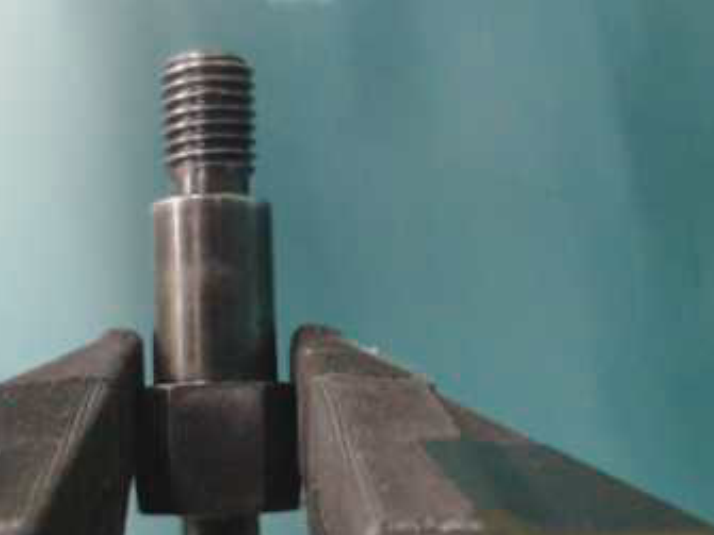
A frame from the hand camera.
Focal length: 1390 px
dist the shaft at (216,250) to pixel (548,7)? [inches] roughly 4.0 inches
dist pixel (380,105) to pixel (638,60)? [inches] roughly 1.7 inches
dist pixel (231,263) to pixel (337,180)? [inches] roughly 2.9 inches
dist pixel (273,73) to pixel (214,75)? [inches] roughly 2.9 inches
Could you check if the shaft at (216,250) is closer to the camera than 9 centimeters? no
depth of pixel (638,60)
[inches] roughly 9.1 inches
